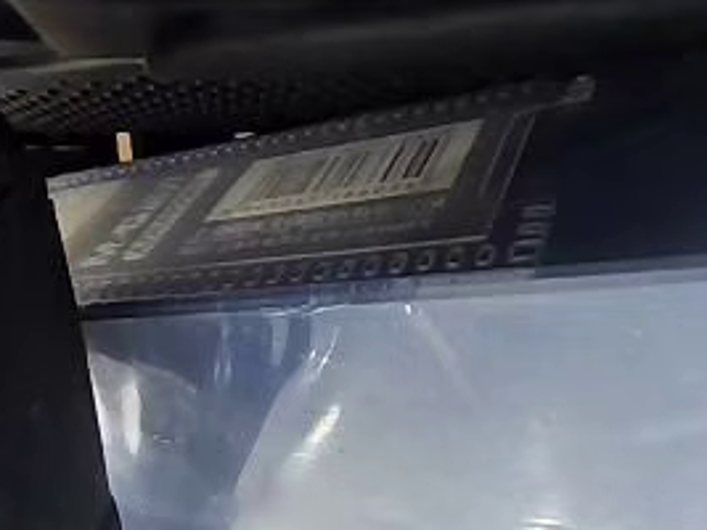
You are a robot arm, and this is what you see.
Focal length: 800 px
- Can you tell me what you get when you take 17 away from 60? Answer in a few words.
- It's 43
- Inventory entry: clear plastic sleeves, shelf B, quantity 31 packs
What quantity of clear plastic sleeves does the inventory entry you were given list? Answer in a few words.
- 31 packs
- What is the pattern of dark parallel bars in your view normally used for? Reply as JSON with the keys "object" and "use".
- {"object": "barcode", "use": "identifying an item when scanned"}
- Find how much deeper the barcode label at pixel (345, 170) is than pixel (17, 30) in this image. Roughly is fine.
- 34 millimeters
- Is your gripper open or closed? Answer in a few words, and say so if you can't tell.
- Can't tell from this view
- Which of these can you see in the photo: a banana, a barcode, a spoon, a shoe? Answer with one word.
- Barcode
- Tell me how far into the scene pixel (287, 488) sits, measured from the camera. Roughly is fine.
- 87 millimeters
